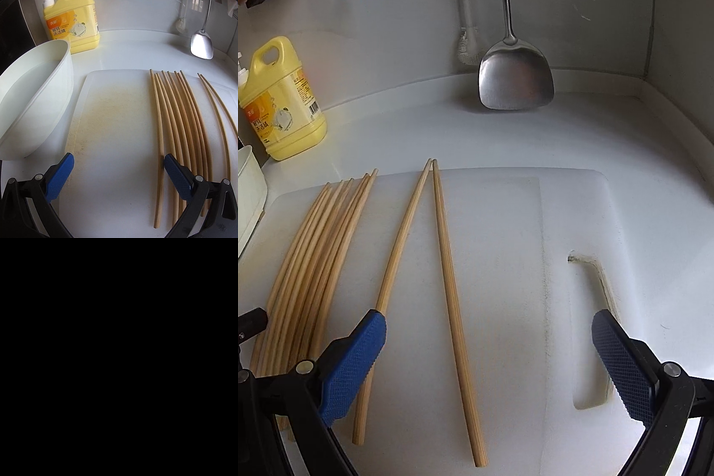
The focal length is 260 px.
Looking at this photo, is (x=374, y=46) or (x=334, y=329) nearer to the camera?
(x=334, y=329)

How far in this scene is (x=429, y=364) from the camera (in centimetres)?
13.0

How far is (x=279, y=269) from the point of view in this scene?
7.54 inches

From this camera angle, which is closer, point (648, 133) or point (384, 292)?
point (384, 292)

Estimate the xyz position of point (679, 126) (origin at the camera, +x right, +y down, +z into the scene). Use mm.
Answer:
(260, -149, 235)

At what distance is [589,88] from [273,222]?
480 millimetres

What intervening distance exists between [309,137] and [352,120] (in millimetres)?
85

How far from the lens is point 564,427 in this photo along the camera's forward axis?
100 mm

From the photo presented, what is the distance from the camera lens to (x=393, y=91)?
0.359 metres

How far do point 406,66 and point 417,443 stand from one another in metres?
0.452

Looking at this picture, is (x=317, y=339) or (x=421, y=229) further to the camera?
(x=421, y=229)

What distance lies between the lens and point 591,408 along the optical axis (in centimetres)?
10.3

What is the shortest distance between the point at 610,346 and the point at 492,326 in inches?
2.77

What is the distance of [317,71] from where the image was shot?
320 millimetres

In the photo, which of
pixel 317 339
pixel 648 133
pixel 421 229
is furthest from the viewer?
pixel 648 133

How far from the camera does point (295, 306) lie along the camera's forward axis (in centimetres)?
15.9

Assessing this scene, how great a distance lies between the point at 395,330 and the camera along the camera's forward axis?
0.145m

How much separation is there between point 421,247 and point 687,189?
0.257 metres

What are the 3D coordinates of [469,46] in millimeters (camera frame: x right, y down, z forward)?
(-13, -271, 292)

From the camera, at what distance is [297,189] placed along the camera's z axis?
289mm

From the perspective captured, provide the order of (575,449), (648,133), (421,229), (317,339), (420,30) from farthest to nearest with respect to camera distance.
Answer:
(420,30) → (648,133) → (421,229) → (317,339) → (575,449)

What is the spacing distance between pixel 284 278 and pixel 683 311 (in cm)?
31.1

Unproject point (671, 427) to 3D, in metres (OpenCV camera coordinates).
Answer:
(0.048, 0.047, 0.036)
